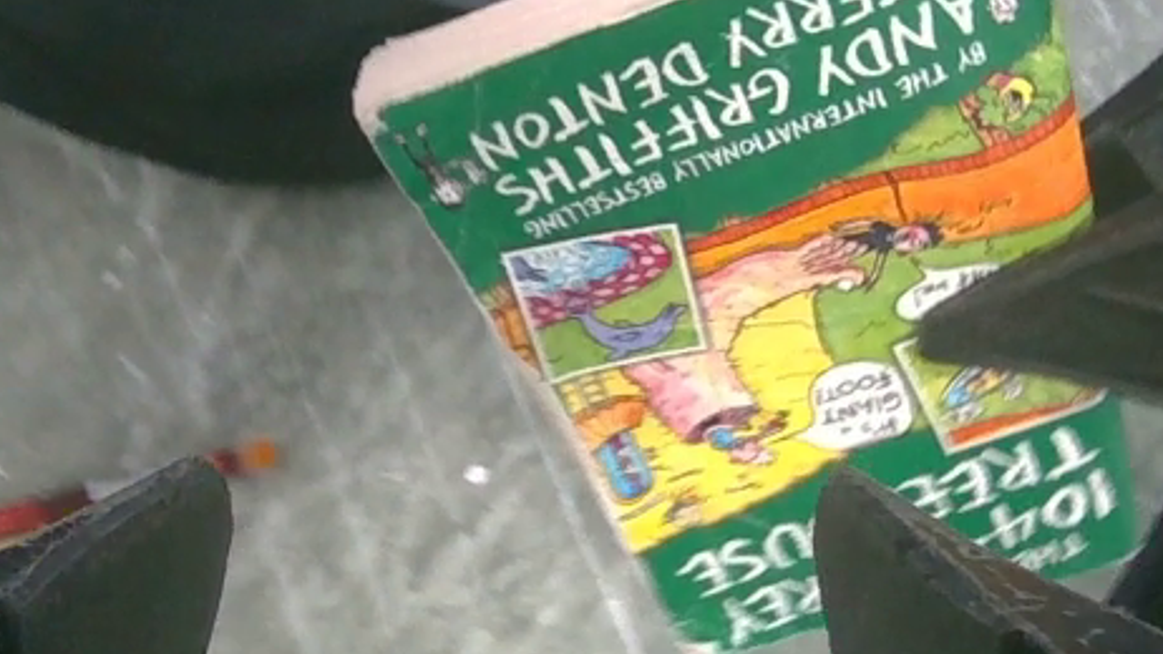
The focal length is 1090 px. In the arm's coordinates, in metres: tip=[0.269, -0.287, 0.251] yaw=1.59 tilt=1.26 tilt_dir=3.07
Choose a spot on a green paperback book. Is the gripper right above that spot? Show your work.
Green paperback book: pixel (733, 144)
Going straight down, the gripper lands at: (351, 646)
Error right in the image ≈ 0.044 m
Error up in the image ≈ 0.073 m
Image right, in the arm's axes = (cos(yaw), sin(yaw)) = (cos(1.59), sin(1.59)) = (-0.019, 1.000)
Image up, in the arm's axes = (-sin(yaw), cos(yaw)) = (-1.000, -0.019)
Move = error right × image right + error up × image up = 0.044 × (-0.019, 1.000) + 0.073 × (-1.000, -0.019) = (-0.074, 0.043) m
Goal = tip + move = (0.269, -0.287) + (-0.074, 0.043) = (0.195, -0.244) m
Length of the move = √((-0.074)² + 0.043²) = 0.086 m
Lined up (within 0.02 m)? 0.086 ≥ 0.02, so no
